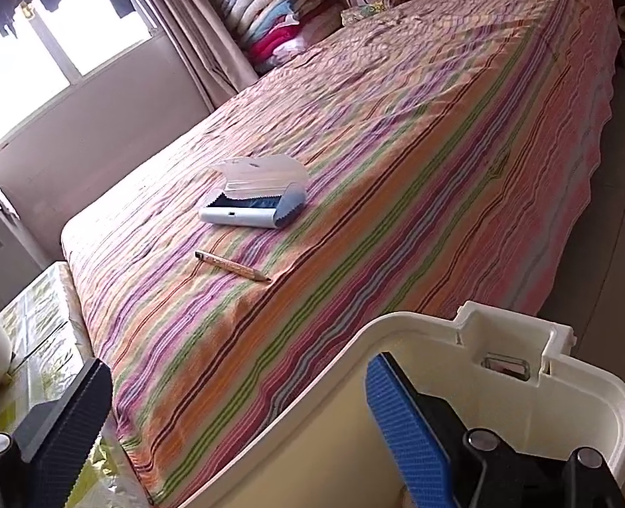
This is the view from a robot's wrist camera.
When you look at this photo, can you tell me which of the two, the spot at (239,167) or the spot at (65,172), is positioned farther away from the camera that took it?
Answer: From the camera's viewpoint, the farther of the spot at (239,167) and the spot at (65,172) is the spot at (65,172).
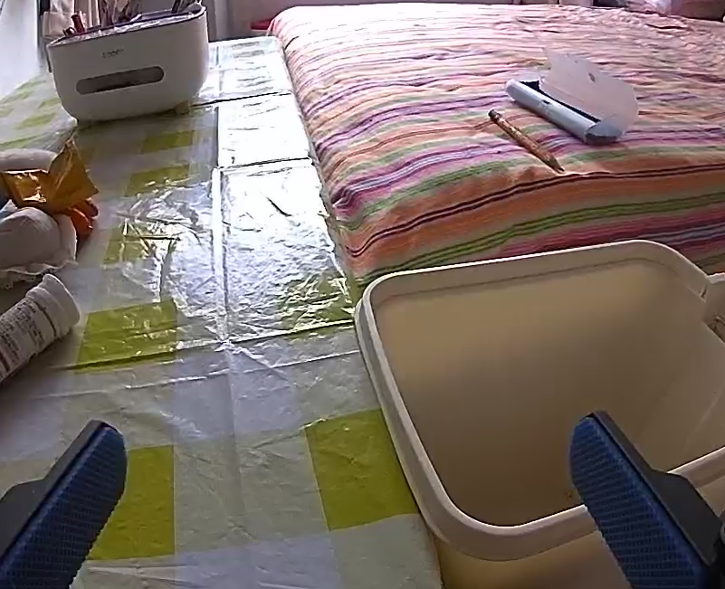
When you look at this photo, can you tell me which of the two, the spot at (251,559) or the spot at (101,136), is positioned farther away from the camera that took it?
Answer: From the camera's viewpoint, the farther of the spot at (251,559) and the spot at (101,136) is the spot at (101,136).
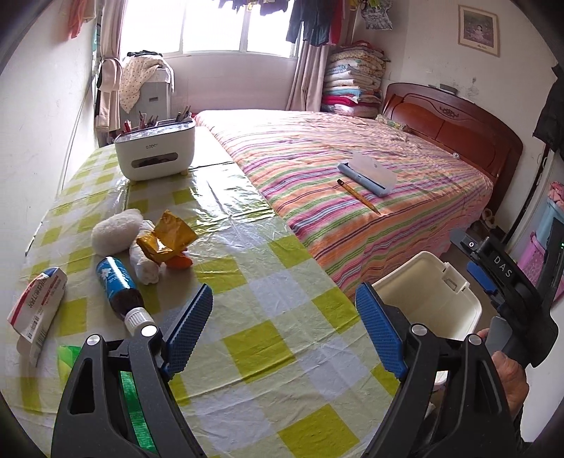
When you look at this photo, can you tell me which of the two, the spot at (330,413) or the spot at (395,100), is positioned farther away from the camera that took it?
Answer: From the camera's viewpoint, the farther of the spot at (330,413) and the spot at (395,100) is the spot at (395,100).
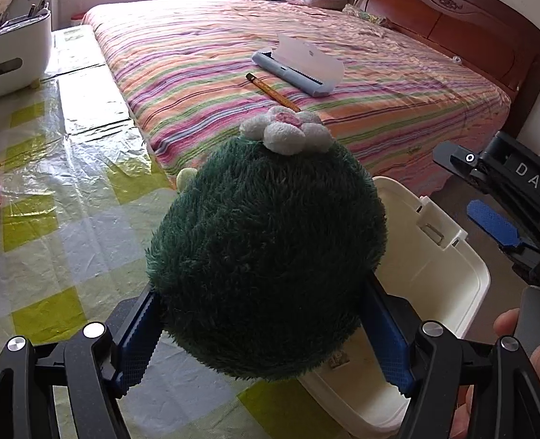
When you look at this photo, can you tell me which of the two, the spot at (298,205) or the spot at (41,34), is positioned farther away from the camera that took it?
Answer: From the camera's viewpoint, the farther of the spot at (298,205) and the spot at (41,34) is the spot at (41,34).
